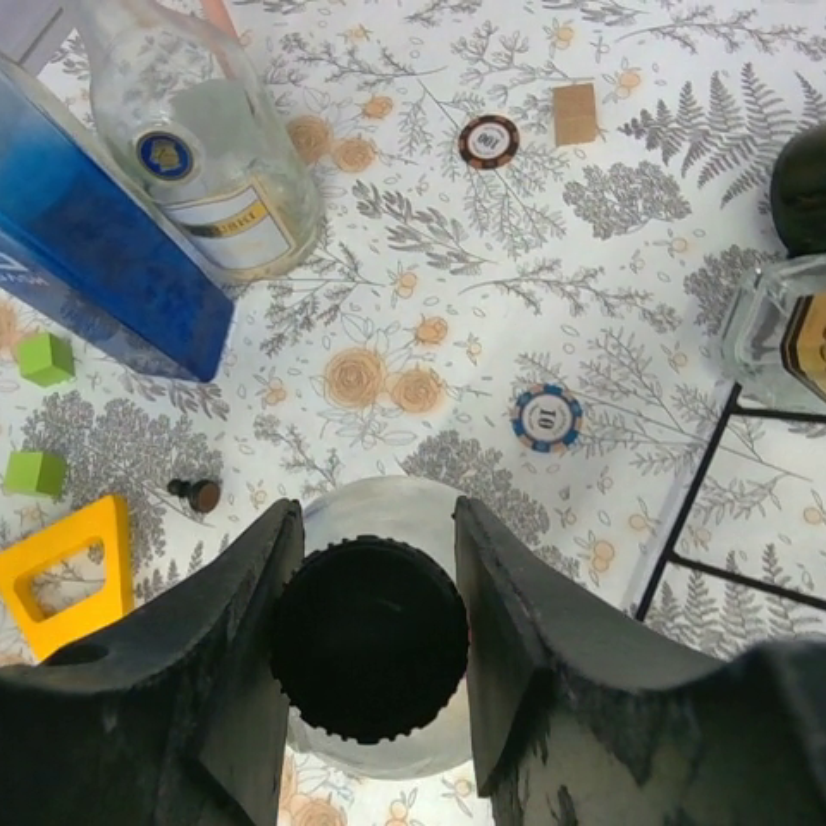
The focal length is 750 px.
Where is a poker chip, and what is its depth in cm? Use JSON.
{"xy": [489, 136], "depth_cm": 48.5}
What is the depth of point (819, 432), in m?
0.397
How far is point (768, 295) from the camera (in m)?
0.369
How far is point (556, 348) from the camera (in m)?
0.441
